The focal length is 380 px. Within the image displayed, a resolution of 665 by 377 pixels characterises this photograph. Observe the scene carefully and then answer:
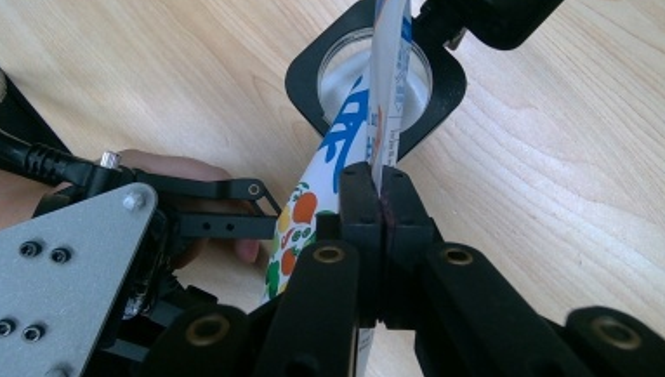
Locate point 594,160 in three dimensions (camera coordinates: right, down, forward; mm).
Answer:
(178, -19, 251)

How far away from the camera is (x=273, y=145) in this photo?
272mm

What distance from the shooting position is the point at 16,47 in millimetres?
296

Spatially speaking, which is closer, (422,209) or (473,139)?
(422,209)

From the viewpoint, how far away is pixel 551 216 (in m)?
0.252

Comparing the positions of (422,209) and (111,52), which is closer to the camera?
(422,209)

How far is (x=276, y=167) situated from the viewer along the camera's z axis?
27.1 centimetres

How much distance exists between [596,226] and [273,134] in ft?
0.756

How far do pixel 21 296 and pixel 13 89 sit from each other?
27.9cm

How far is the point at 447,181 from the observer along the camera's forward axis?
26.0 cm

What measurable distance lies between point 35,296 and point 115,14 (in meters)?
0.257

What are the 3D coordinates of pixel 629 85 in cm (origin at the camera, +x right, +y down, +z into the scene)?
(20.3, -7.0, 25.1)

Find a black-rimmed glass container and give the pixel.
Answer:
(320, 70)

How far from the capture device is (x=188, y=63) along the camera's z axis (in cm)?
28.2

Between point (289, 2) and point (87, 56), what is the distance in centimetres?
16.1

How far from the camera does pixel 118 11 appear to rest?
0.950 feet

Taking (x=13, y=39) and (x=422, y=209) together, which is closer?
(x=422, y=209)

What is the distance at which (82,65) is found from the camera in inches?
11.42
